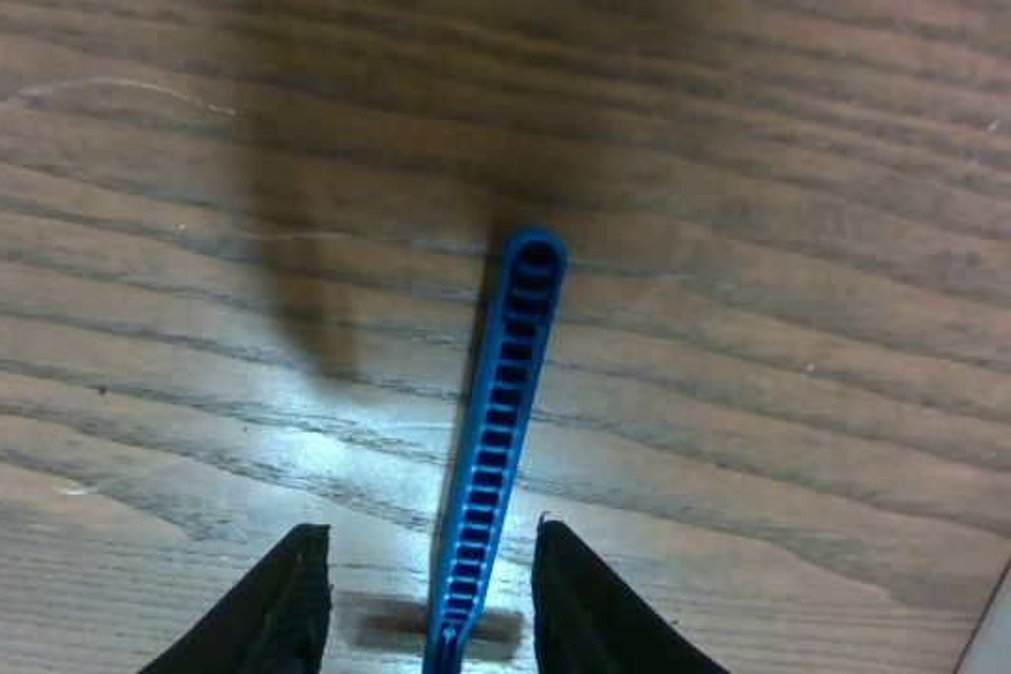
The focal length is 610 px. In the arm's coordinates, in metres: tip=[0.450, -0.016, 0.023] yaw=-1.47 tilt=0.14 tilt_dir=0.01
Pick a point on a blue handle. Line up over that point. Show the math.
Blue handle: at (517, 315)
Spot straight below the gripper: (410, 451)
Error right in the picture ≈ 0.019 m
Error up in the picture ≈ 0.031 m
Picture right, in the arm's axes = (cos(yaw), sin(yaw)) = (cos(-1.47), sin(-1.47)) = (0.101, -0.995)
Picture up, in the arm's axes = (-sin(yaw), cos(yaw)) = (0.995, 0.101)
Move = error right × picture right + error up × picture up = 0.019 × (0.101, -0.995) + 0.031 × (0.995, 0.101) = (0.033, -0.016) m
Goal = tip + move = (0.450, -0.016) + (0.033, -0.016) = (0.483, -0.032) m
Length of the move = √(0.033² + (-0.016)²) = 0.037 m
Lined up to begin with (within 0.02 m)? 0.037 ≥ 0.02, so no
